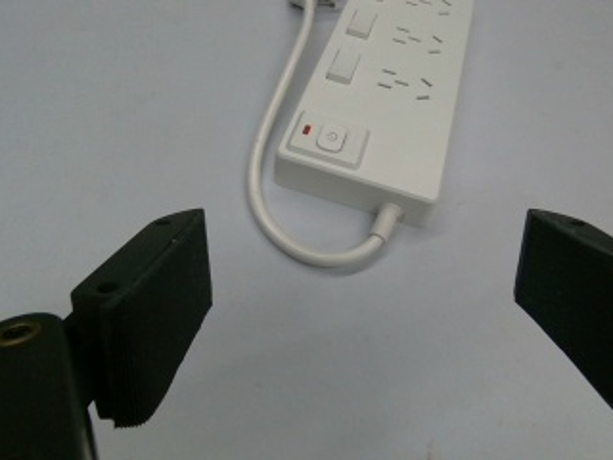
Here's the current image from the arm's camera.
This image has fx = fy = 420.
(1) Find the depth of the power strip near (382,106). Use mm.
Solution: The power strip near (382,106) sits about 230 millimetres away.
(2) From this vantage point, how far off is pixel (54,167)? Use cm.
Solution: It's 22.5 centimetres away.
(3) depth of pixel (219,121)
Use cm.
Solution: It's 24.8 centimetres away.
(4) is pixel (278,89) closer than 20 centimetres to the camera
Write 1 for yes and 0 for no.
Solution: 0
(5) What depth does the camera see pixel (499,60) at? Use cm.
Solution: That's 29.3 centimetres.
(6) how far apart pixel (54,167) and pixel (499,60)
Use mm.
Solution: The distance is about 294 millimetres.
